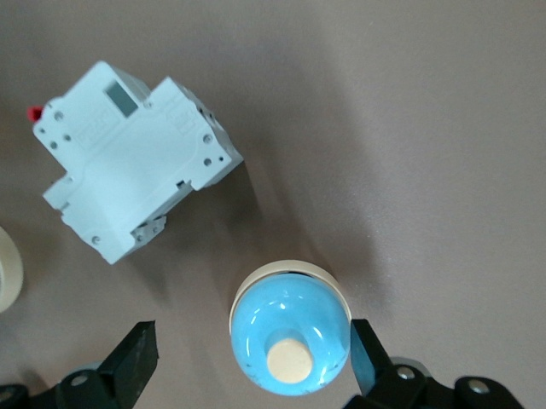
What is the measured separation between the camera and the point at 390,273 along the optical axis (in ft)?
0.572

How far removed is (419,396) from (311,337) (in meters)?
0.056

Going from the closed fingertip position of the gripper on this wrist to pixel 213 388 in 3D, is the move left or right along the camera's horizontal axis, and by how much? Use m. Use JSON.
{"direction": "left", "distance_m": 0.025}

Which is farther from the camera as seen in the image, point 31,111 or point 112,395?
point 31,111

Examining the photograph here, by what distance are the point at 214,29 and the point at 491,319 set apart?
8.20 inches

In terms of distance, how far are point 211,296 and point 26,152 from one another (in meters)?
0.126

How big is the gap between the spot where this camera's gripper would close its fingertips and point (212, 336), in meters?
0.035

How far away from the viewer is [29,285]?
0.187 metres

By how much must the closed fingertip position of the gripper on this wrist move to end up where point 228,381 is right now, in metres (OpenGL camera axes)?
(-0.016, -0.041, -0.025)

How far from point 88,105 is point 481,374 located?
0.237 meters

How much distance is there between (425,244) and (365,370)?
7.7 cm

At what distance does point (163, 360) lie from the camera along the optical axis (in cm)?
18.9

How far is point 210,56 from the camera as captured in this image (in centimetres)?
16.4

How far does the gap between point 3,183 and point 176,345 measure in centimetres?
13.1

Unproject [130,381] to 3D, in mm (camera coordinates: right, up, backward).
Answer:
(-54, -65, -121)

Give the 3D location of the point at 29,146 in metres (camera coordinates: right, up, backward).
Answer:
(-0.132, 0.032, -0.176)

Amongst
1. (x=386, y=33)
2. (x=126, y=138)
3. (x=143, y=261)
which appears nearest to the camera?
(x=126, y=138)

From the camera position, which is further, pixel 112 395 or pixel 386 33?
pixel 386 33

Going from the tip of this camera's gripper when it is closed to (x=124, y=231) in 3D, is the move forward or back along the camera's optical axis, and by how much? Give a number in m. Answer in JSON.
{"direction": "back", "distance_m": 0.021}

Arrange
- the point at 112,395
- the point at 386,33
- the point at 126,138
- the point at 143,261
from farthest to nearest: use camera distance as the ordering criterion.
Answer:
the point at 143,261, the point at 386,33, the point at 126,138, the point at 112,395

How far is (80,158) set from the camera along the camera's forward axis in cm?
13.9

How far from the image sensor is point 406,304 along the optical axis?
17.6 cm

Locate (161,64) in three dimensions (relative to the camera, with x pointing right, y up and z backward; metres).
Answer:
(-0.057, 0.071, -0.165)

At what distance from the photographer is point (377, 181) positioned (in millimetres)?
168

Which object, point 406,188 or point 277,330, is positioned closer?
point 277,330

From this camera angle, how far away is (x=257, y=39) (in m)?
0.161

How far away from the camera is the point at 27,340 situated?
0.630ft
